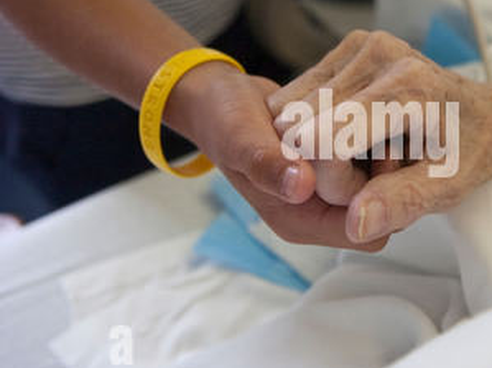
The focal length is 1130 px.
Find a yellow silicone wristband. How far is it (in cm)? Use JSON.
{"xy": [158, 109], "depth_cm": 51.7}
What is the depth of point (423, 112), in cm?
47.8
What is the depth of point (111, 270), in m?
0.62
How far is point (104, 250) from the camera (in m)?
0.63
